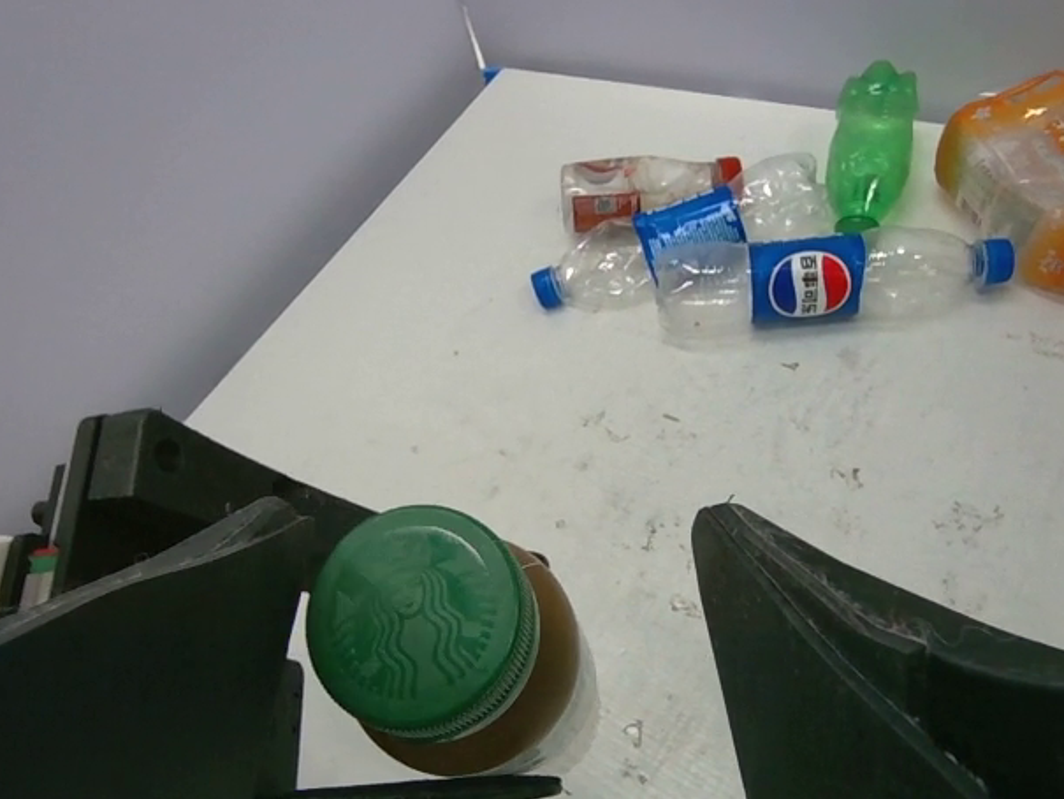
Q1. An arm moving in from the image's right side grabs the first object it reaches horizontally. Which is it, the green bottle located at <878, 95> or the green-capped bottle located at <444, 634>?
A1. the green bottle

Q2. If the photo were flipped upside down, which of the green-capped bottle located at <444, 634> or the green bottle located at <878, 95> would end up nearer the bottom edge?
A2. the green bottle

Q3. When passing the blue cap located at <547, 285> over to the green bottle located at <878, 95>, does the object travel leftward in the photo?
A3. no

Q4. Pulled directly away from the camera, would the green-capped bottle located at <444, 634> lead the way ahead of the blue cap located at <547, 285>?
A4. no

